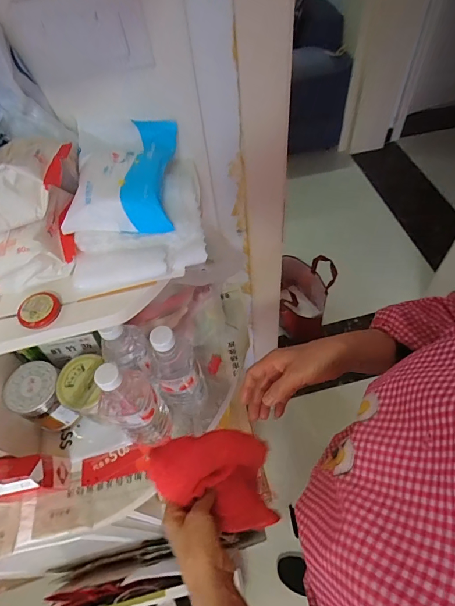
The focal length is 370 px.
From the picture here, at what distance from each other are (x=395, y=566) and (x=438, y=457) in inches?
2.53

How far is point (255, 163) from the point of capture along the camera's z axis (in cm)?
55.6

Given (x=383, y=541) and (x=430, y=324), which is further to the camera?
(x=430, y=324)

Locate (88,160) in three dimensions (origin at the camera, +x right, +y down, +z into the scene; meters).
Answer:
(-0.156, -0.161, 0.417)

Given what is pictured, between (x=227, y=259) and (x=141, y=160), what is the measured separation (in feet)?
1.077

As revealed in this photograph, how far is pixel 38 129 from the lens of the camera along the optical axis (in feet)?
1.339

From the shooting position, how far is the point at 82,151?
0.427m

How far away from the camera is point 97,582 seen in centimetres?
105.6

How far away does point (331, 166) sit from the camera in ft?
8.408

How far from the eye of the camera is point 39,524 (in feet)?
1.888

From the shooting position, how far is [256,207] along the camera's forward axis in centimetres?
64.3

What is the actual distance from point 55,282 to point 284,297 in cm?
120.1

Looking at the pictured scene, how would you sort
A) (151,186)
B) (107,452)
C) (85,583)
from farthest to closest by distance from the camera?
(85,583)
(107,452)
(151,186)

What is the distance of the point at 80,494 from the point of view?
1.964 feet

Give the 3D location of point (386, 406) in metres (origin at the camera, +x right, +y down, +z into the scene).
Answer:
(0.126, 0.082, 0.292)

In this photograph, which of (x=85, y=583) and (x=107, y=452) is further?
(x=85, y=583)

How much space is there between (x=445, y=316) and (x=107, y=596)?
1018 millimetres

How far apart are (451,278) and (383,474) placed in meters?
1.602

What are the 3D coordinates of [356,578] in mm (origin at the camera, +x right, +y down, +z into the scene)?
(75, 160, 218)

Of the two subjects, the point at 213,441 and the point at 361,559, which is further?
the point at 213,441

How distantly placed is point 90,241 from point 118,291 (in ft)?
0.201

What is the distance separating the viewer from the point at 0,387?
575 mm

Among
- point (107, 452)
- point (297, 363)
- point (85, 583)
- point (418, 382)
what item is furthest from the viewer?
point (85, 583)
